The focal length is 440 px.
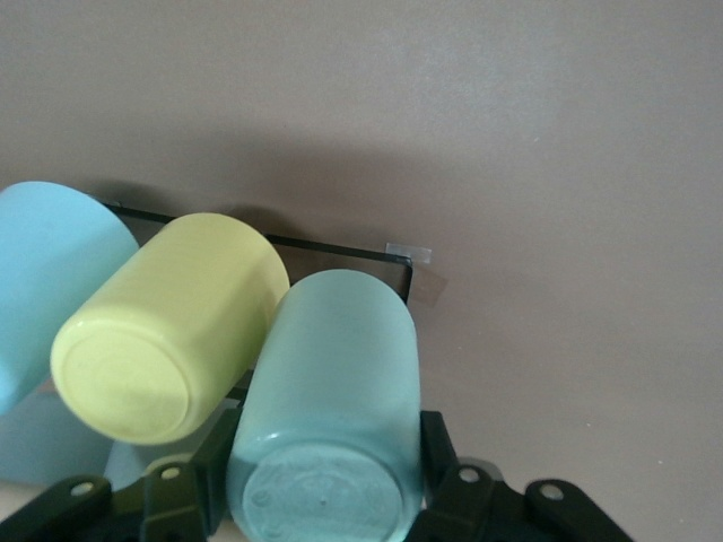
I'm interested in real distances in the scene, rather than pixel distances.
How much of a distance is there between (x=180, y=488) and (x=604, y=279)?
0.284 m

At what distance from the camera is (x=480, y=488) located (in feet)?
0.351

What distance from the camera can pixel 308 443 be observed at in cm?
11.9

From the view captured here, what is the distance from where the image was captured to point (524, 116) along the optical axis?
0.861 feet

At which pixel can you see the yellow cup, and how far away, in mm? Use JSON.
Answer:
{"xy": [170, 328], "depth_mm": 147}

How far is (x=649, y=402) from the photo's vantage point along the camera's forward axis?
32.5 centimetres

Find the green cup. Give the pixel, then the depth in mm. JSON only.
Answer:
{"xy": [333, 395], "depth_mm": 130}

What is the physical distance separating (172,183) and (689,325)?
368mm

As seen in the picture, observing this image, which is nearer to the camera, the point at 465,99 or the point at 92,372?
the point at 92,372

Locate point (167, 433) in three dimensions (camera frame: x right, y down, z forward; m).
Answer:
(-0.071, 0.058, 0.157)

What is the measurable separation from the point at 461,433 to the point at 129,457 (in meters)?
0.236

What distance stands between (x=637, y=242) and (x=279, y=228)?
0.237 metres

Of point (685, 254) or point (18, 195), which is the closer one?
point (18, 195)

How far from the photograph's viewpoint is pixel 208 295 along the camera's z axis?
0.165 m

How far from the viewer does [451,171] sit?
276 mm

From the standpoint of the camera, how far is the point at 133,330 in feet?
0.469

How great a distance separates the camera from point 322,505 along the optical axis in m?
0.124

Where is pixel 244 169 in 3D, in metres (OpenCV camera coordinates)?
(-0.078, -0.067, 0.283)

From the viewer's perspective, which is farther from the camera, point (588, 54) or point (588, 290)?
point (588, 290)
